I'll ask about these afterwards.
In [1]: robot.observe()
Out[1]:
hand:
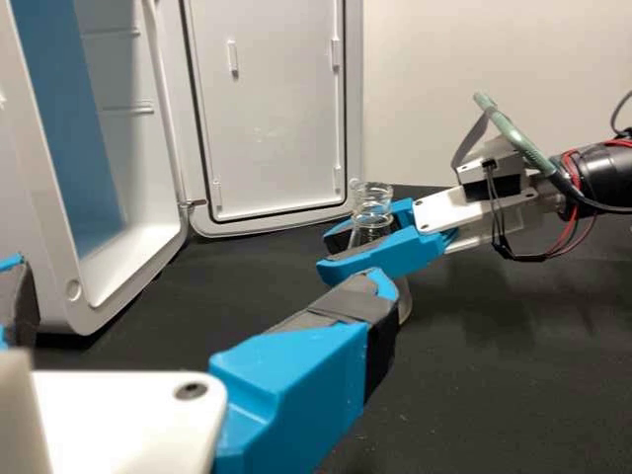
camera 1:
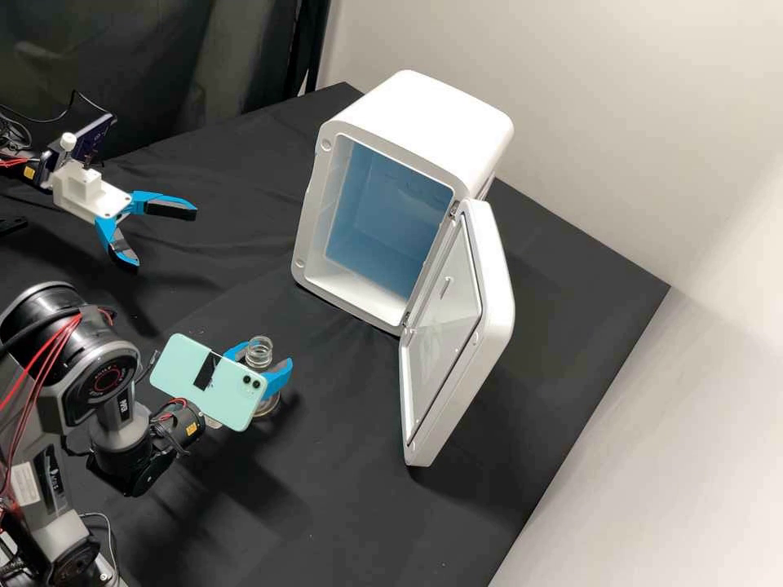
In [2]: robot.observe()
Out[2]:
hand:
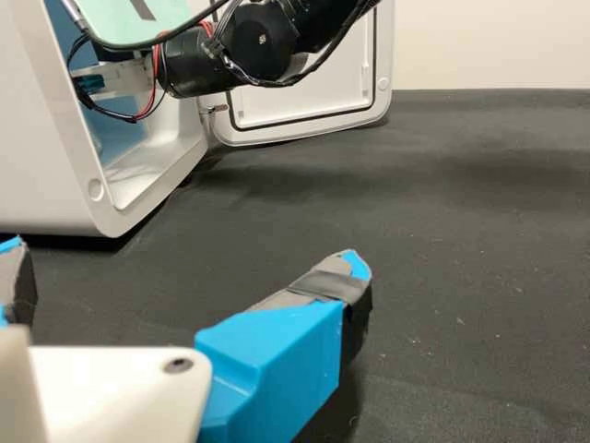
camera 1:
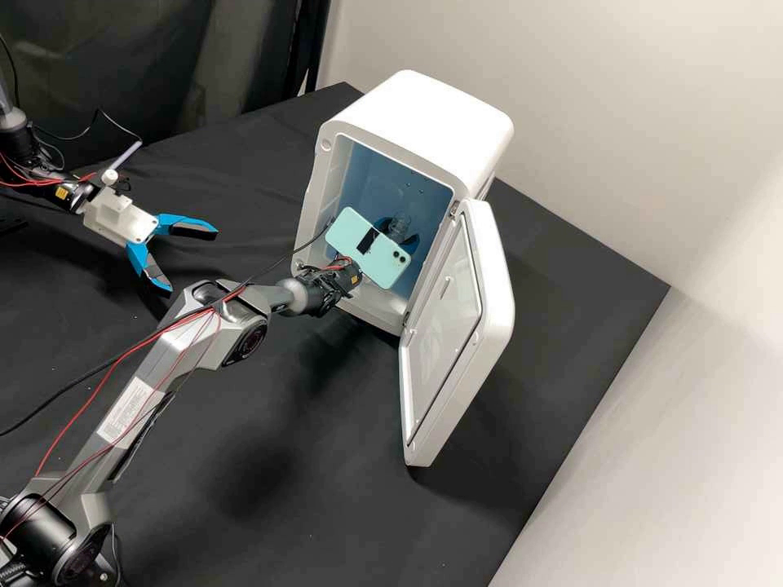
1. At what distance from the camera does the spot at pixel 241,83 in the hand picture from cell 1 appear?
The spot at pixel 241,83 in the hand picture from cell 1 appears at a camera distance of 57.2 cm.
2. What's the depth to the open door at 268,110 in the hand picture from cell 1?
Measured from the camera, the open door at 268,110 in the hand picture from cell 1 is 59.5 cm away.
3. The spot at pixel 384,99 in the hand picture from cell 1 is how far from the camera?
Measured from the camera, the spot at pixel 384,99 in the hand picture from cell 1 is 79.1 cm away.
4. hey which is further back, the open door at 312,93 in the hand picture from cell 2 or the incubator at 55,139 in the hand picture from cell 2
Of the open door at 312,93 in the hand picture from cell 2 and the incubator at 55,139 in the hand picture from cell 2, the more distant from the viewpoint is the open door.
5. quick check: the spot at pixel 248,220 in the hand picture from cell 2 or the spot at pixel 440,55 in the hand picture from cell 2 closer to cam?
Depth-wise, of the spot at pixel 248,220 in the hand picture from cell 2 and the spot at pixel 440,55 in the hand picture from cell 2, the nearer is the spot at pixel 248,220 in the hand picture from cell 2.
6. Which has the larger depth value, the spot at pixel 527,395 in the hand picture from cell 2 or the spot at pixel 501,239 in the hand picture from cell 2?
Of the spot at pixel 527,395 in the hand picture from cell 2 and the spot at pixel 501,239 in the hand picture from cell 2, the one farther from the camera is the spot at pixel 501,239 in the hand picture from cell 2.
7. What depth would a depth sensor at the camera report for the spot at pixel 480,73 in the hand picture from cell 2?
The spot at pixel 480,73 in the hand picture from cell 2 is at a depth of 69.9 cm.
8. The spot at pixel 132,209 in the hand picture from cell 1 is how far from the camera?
The distance from the camera to the spot at pixel 132,209 in the hand picture from cell 1 is 59.3 cm.
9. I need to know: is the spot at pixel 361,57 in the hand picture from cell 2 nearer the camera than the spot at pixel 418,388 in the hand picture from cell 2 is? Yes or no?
No
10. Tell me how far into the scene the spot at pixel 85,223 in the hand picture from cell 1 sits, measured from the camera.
The z-distance from the camera to the spot at pixel 85,223 in the hand picture from cell 1 is 54.2 cm.
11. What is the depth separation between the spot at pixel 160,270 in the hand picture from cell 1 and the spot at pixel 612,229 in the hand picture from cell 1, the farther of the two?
Subtracting the depth of the spot at pixel 160,270 in the hand picture from cell 1 from that of the spot at pixel 612,229 in the hand picture from cell 1 gives 8.6 cm.
